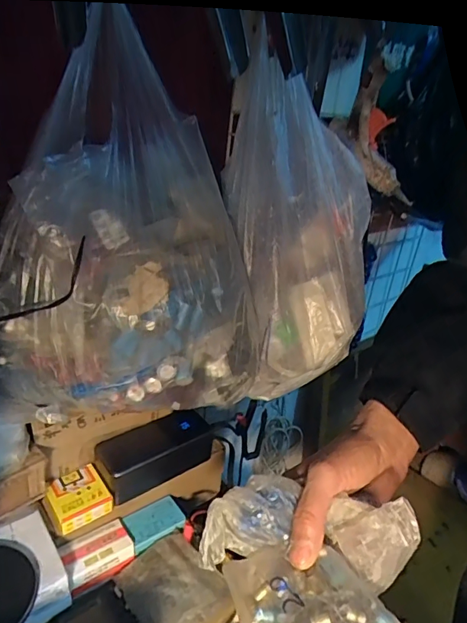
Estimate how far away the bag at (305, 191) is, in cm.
49.4
